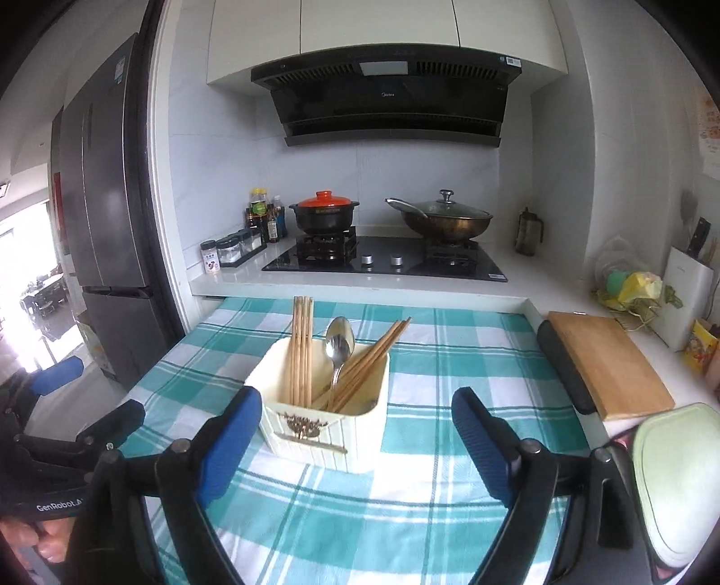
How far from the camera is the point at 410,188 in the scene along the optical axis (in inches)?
43.14

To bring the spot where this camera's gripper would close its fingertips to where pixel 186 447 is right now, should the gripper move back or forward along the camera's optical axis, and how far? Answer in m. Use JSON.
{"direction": "back", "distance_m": 0.057}

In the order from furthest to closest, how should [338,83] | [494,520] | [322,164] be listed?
1. [322,164]
2. [338,83]
3. [494,520]

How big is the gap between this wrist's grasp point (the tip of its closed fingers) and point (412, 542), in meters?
0.26

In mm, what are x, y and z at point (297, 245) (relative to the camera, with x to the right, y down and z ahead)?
(-207, -234, 958)

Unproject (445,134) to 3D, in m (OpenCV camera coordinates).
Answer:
(0.352, -0.692, 0.882)

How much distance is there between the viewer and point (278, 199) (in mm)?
1167

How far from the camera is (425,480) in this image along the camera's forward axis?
12.10 inches

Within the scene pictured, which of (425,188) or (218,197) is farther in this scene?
(425,188)

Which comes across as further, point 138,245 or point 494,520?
point 138,245

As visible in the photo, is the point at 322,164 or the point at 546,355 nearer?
the point at 546,355

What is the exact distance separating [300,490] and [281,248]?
0.95 m

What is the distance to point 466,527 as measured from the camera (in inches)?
9.31

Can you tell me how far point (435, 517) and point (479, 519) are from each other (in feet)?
0.18

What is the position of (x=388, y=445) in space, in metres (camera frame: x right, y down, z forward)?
(0.047, 0.194, 0.365)

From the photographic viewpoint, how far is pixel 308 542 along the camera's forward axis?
0.23 m

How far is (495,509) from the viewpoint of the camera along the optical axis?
0.820ft

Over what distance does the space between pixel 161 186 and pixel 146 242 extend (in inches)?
7.90

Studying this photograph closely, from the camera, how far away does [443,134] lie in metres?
0.89

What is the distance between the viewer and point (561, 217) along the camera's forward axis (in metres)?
0.74

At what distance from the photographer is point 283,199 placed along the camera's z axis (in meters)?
1.21

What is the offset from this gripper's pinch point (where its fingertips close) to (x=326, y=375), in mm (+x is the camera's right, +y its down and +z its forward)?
(-44, 57, 264)

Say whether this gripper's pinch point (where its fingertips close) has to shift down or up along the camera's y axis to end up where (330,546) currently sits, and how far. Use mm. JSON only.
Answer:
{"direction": "down", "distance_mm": 233}

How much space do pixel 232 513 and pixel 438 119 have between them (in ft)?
4.07

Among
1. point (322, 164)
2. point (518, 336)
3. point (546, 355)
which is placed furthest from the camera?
point (322, 164)

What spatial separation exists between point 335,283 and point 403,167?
0.68 metres

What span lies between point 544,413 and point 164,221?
105.8cm
